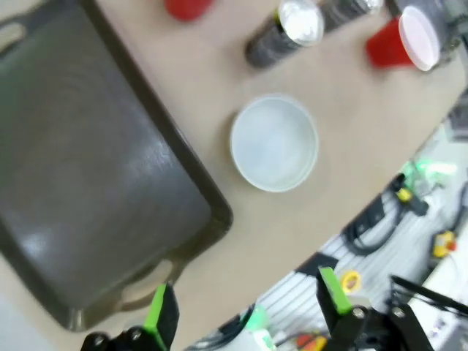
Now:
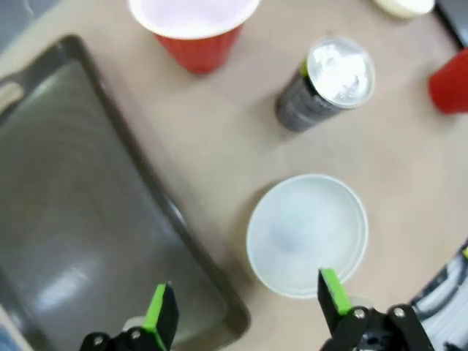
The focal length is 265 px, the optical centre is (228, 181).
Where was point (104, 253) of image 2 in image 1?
[105, 167]
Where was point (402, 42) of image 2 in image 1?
hidden
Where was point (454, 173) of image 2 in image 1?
[390, 116]
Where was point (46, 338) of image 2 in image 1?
[40, 271]
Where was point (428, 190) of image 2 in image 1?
[367, 126]
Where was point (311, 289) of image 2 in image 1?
[279, 192]
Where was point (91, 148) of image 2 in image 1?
[96, 75]
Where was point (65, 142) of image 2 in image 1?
[70, 71]
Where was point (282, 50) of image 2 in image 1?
[249, 8]
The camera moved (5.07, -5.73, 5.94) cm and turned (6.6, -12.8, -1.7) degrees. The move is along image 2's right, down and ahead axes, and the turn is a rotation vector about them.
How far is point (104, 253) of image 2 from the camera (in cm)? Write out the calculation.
In image 1: (105, 167)
Lens distortion: too large to triangulate
Estimated depth ~ 23.9 cm
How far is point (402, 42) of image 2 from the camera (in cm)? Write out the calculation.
In image 1: hidden, so can't triangulate
Estimated depth ~ 31.0 cm
